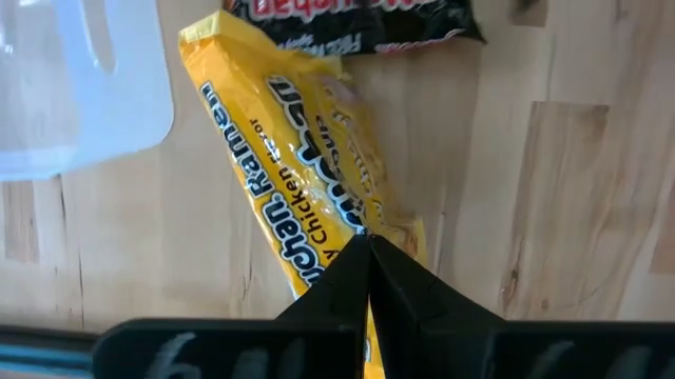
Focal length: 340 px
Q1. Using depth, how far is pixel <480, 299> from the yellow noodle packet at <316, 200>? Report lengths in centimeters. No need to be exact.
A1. About 16 centimetres

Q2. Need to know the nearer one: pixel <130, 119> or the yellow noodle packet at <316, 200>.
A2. The yellow noodle packet at <316, 200>

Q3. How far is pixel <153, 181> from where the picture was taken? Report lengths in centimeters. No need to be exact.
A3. About 22 centimetres

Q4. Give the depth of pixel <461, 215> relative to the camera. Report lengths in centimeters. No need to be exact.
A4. About 21 centimetres

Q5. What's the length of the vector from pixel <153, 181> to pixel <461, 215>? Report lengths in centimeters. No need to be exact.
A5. About 19 centimetres

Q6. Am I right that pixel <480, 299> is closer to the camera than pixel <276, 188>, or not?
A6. No

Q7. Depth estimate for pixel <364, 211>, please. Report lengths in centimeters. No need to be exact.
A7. About 12 centimetres

